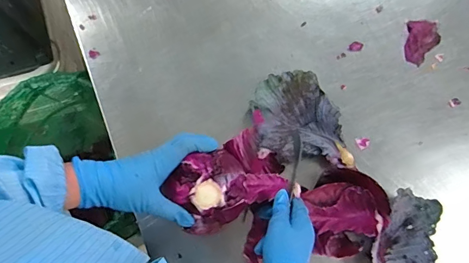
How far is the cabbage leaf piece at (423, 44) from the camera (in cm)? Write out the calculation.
Opposite edges: (418, 20), (418, 67)
Physical size ~ 8.2 cm
Apparent size = 67 - 20 = 47 px
Focal length ~ 390 px
Distance = focal length * physical size / apparent size = 390 * 8.2 / 47 = 68.0 cm
